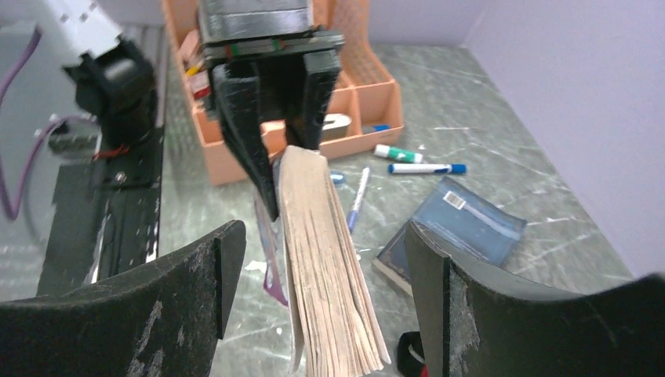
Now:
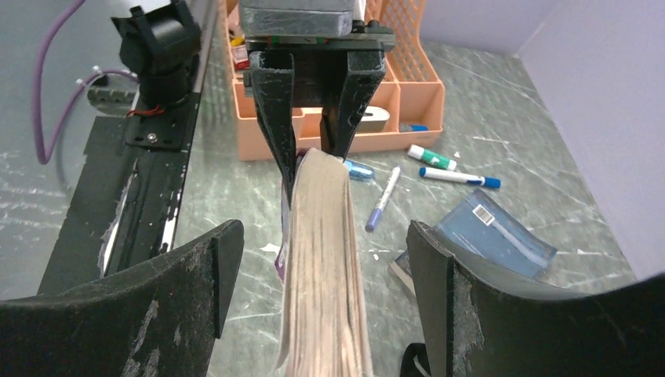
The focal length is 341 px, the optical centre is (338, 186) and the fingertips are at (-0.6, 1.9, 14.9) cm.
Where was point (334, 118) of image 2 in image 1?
[299, 123]
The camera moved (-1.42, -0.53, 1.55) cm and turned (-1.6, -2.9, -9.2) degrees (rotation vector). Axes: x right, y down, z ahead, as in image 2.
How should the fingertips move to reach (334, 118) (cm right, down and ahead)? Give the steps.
Match in image 1: (299, 123)
Lens distortion: small
Corrected for the turn = (299, 123) rotated by (1.6, 2.9, 9.2) degrees = (327, 109)
Shift in y = 109 - 118 = -9 px, too small to triangulate
Estimated depth ≈ 21.8 cm
Right of the camera = (x - centre x) × depth / focal length = (334 - 338) × 21.8 / 341 = -0.3 cm
Down from the camera = (y - centre y) × depth / focal length = (118 - 186) × 21.8 / 341 = -4.3 cm
Offset = (right, down, depth) - fingertips = (-0.3, -4.3, 21.8) - (-0.6, 1.9, 14.9) = (0.3, -6.2, 6.9) cm
Between the fingers? no
